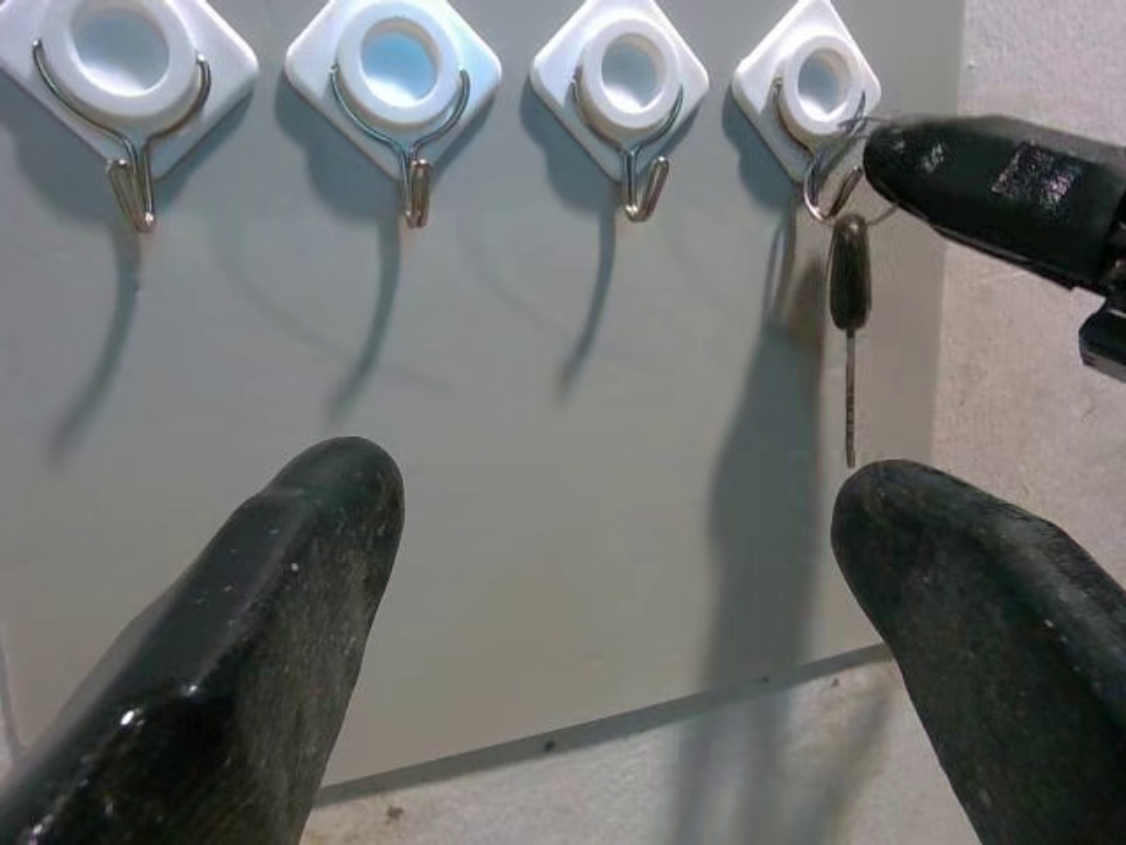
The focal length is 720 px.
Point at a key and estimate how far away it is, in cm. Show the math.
Location: (850, 264)
Opposite edges: (849, 215), (849, 467)
Size in the image = 467 - 215 = 252 px
Physical size ≈ 8.4 cm
Distance from the camera = focal length × physical size / size in the image = 720 × 8.4 / 252 = 24.0 cm
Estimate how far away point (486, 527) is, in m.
0.20
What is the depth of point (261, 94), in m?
0.16
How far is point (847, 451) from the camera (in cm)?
24.7
